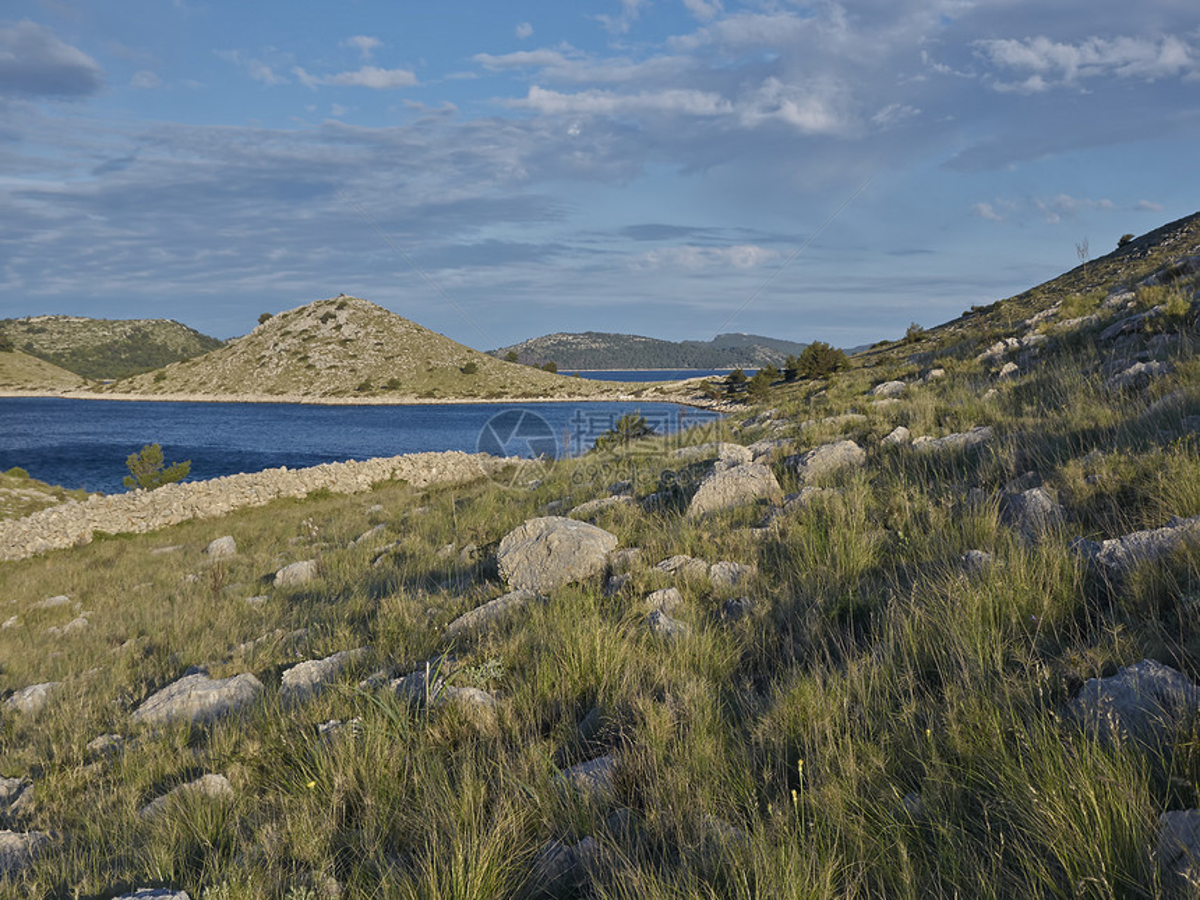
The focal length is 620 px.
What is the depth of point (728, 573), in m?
4.87
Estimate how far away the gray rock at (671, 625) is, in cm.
399.0
